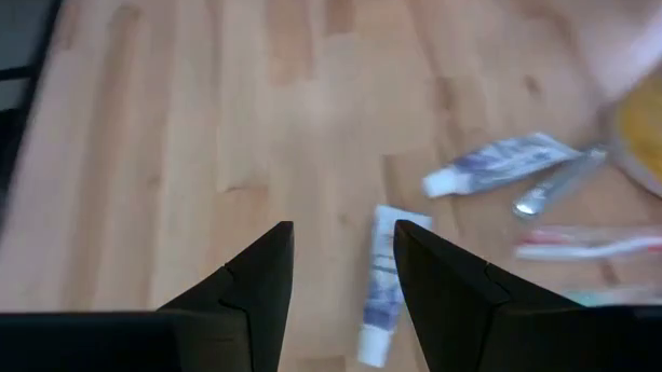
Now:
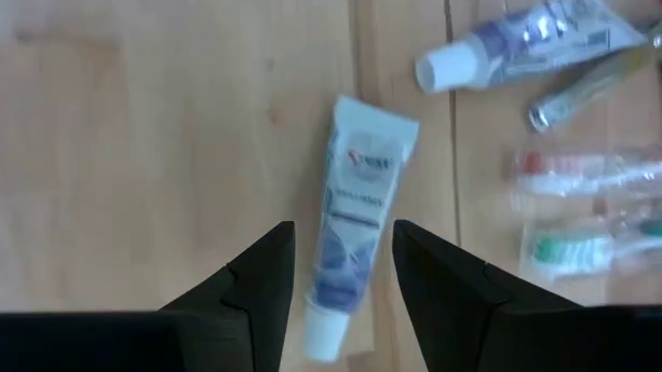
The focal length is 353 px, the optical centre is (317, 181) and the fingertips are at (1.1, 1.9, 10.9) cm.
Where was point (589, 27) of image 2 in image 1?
[531, 151]
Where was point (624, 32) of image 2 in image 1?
[563, 151]
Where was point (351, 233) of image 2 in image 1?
[386, 278]
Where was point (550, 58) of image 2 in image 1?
[510, 171]
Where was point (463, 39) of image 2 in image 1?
[446, 167]
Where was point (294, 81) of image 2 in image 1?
[352, 199]
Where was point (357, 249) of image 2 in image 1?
[390, 287]
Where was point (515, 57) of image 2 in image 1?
[482, 172]
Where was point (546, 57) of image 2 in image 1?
[507, 171]
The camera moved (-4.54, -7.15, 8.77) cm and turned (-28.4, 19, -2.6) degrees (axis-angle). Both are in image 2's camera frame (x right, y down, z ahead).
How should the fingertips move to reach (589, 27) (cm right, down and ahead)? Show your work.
Same point in image 1: (531, 151)
Lens distortion: small
Corrected for the turn = (531, 151) rotated by (28.4, -19, 2.6) degrees = (418, -24)
Shift in x = 418 - 589 = -171 px
Pixels from centre = 418 - 317 = 101 px
Depth = (focal length · move right - pixels from centre · move ahead) / shift = (353 · (-4.54) - 101 · 8.77) / (-171) = (-1602.62 - 885.77) / (-171) = -2488.39 / (-171) = 14.6 cm
Right of the camera ≈ 11.4 cm
Down from the camera ≈ -6.5 cm
Offset = (right, down, depth) - fingertips = (11.4, -6.5, 14.6) - (1.1, 1.9, 10.9) = (10.3, -8.4, 3.7) cm
Between the fingers? no
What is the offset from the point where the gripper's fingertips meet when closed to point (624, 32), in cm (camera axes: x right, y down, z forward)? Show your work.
Same point in image 1: (563, 151)
Lens distortion: small
Corrected for the turn = (563, 151) rotated by (28.4, -19, 2.6) degrees = (445, -19)
Shift in x = 445 - 624 = -179 px
Pixels from centre = 445 - 317 = 128 px
Depth = (focal length · move right - pixels from centre · move ahead) / shift = (353 · (-4.54) - 128 · 8.77) / (-179) = (-1602.62 - 1122.56) / (-179) = -2725.18 / (-179) = 15.2 cm
Right of the camera ≈ 13.4 cm
Down from the camera ≈ -6.5 cm
Offset = (right, down, depth) - fingertips = (13.4, -6.5, 15.2) - (1.1, 1.9, 10.9) = (12.3, -8.4, 4.3) cm
Between the fingers? no
